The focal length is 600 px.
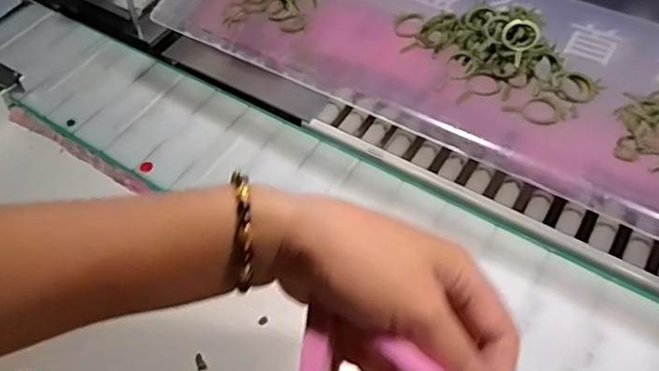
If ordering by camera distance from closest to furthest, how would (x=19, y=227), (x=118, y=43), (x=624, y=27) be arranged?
(x=19, y=227)
(x=624, y=27)
(x=118, y=43)

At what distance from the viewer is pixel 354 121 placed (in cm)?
53.4

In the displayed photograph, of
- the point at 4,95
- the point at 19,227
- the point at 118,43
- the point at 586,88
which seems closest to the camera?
the point at 19,227

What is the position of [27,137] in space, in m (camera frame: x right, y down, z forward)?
(-0.282, -0.044, 0.519)

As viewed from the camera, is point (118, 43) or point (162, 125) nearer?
point (162, 125)

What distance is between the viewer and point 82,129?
506mm

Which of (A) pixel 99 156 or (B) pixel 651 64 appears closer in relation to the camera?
(B) pixel 651 64

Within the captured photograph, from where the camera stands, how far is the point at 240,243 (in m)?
0.26

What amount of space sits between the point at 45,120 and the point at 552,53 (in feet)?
1.36

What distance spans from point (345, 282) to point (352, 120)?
11.52 inches

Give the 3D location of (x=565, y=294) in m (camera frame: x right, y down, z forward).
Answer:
(0.154, 0.071, 0.432)

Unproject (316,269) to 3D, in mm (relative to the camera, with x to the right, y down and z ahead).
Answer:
(-7, 36, 260)

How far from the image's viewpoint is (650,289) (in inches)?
17.24

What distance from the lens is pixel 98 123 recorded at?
0.51 metres

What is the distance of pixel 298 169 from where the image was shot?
485mm

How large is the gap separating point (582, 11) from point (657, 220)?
0.16 metres

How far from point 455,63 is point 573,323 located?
0.609 ft

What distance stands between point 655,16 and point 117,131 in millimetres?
527

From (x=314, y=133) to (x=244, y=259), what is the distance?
26.5cm

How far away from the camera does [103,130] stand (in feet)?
1.66

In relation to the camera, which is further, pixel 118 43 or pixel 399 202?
pixel 118 43

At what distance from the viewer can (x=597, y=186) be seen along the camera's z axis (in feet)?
1.57

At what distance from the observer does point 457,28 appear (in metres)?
0.43
